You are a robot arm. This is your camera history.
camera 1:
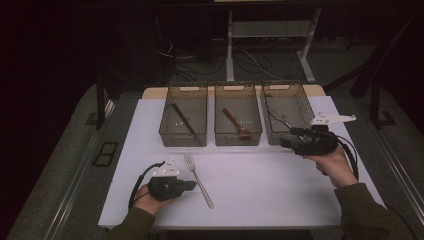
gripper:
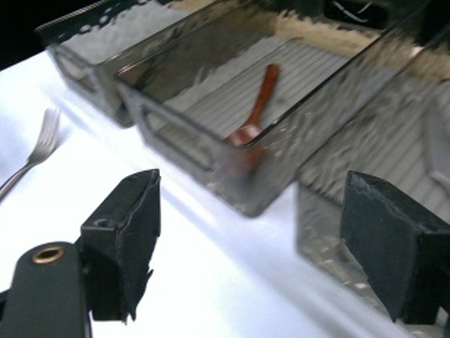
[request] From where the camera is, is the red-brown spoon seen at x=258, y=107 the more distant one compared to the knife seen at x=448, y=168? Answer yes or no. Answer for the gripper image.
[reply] yes
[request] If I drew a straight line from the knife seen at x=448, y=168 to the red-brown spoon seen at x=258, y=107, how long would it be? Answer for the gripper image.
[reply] 16.5 cm
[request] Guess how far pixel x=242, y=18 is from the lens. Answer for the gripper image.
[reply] 34.8 cm
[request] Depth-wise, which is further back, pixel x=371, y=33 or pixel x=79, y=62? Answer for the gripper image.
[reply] pixel x=371, y=33
